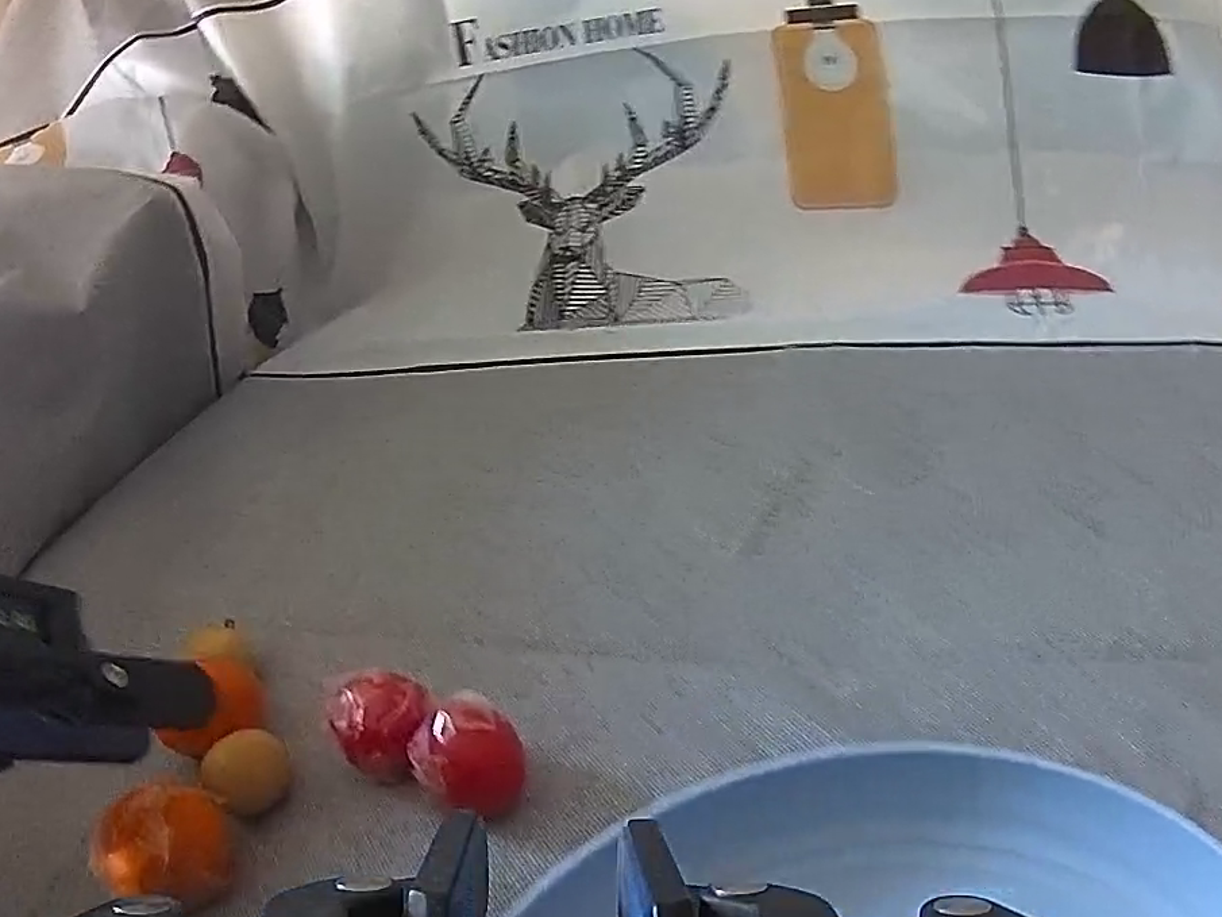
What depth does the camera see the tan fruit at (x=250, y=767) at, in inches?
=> 11.4in
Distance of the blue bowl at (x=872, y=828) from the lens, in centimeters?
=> 23.1cm
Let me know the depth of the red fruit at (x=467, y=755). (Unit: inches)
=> 10.7in
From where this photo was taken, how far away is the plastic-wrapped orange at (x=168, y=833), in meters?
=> 0.256m
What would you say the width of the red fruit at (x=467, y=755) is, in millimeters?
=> 33mm
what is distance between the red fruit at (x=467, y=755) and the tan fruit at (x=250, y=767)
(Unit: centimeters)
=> 7.0cm
